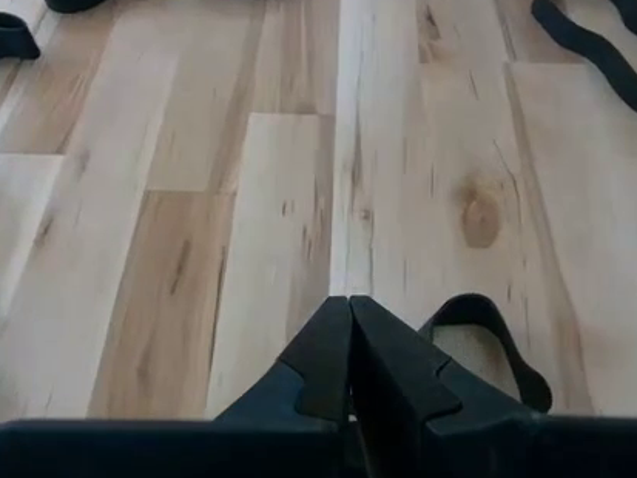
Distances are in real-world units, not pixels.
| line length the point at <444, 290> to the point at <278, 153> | 4.0 inches |
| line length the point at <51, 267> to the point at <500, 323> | 7.3 inches |
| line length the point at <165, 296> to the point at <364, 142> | 4.6 inches |
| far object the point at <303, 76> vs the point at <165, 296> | The point at <303, 76> |
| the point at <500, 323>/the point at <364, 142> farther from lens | The point at <364, 142> |
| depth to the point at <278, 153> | 9.5 inches |
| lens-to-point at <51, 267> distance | 8.3 inches |
